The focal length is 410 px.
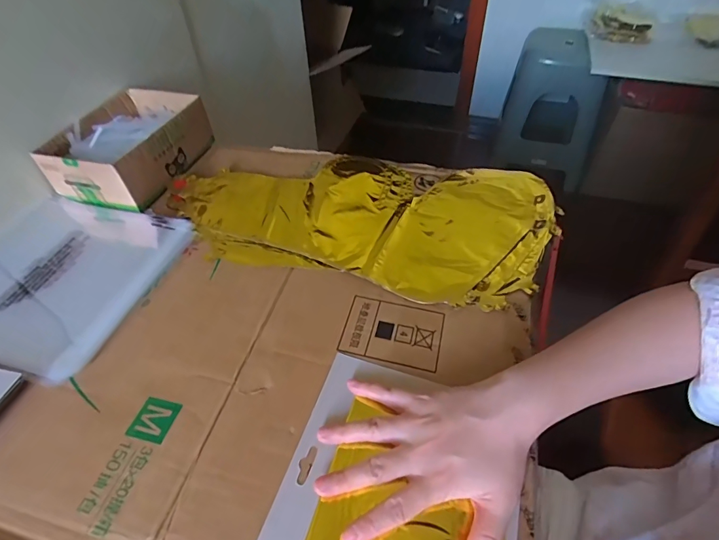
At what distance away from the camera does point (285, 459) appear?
1.033 feet

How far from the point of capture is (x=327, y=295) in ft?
1.36

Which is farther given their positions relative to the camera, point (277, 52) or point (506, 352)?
point (277, 52)

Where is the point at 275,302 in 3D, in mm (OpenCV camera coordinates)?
(-83, 32, 409)

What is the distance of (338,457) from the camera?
321 millimetres

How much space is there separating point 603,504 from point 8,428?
1.759ft

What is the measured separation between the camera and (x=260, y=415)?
337 millimetres

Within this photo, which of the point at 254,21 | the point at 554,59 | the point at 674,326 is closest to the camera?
the point at 674,326

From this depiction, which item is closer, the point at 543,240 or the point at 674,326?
the point at 674,326

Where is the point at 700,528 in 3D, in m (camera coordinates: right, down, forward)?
(0.265, 0.201, 0.322)

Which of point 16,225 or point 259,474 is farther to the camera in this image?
point 16,225

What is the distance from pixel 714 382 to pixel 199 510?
0.39 m

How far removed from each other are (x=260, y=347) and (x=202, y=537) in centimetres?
15.0

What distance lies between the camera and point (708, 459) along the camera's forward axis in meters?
0.34

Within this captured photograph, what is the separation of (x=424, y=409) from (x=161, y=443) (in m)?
0.21

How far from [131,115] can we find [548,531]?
74.9 cm

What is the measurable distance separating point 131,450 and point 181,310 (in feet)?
0.44

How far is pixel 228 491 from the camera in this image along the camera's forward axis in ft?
0.98

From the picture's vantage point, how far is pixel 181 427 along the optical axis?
33.0 centimetres

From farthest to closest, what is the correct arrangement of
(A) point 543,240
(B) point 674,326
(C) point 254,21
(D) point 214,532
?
(C) point 254,21, (A) point 543,240, (B) point 674,326, (D) point 214,532

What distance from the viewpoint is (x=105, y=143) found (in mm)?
543

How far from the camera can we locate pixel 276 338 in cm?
38.6

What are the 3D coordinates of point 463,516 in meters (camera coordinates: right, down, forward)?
(0.072, 0.170, 0.287)
